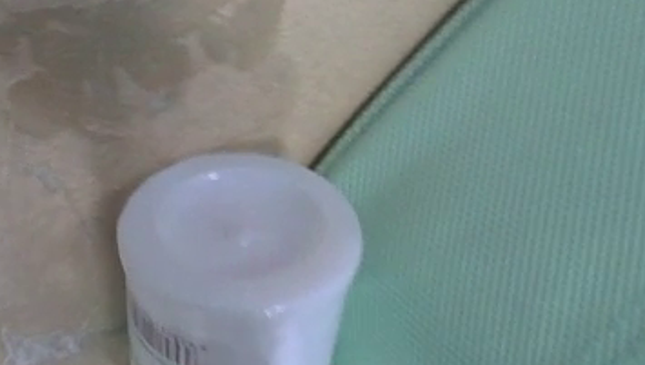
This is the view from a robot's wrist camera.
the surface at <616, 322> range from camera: 145 mm
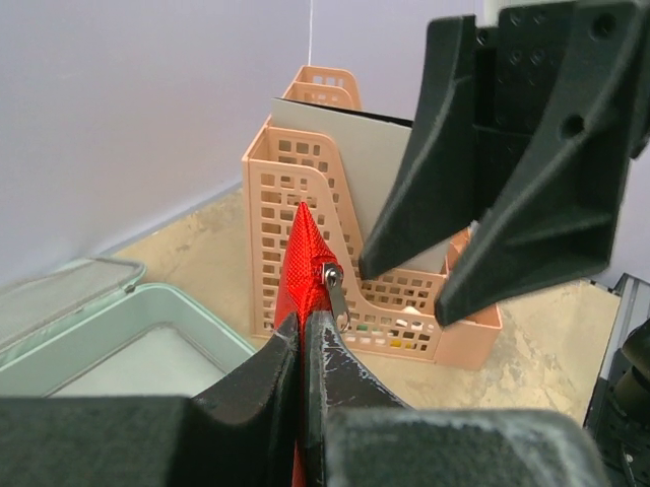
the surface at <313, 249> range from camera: 152 mm
